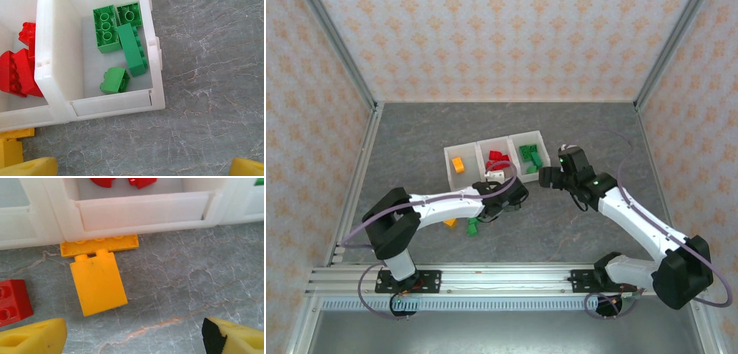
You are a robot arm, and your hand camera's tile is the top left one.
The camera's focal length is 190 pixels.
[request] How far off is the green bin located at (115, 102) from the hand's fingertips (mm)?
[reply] My estimate: 128 mm.
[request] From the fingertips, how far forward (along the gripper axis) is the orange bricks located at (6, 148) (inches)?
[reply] Around 4.5 in forward.
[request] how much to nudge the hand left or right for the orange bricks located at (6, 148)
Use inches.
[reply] Best guess: 6.9 in to the left.
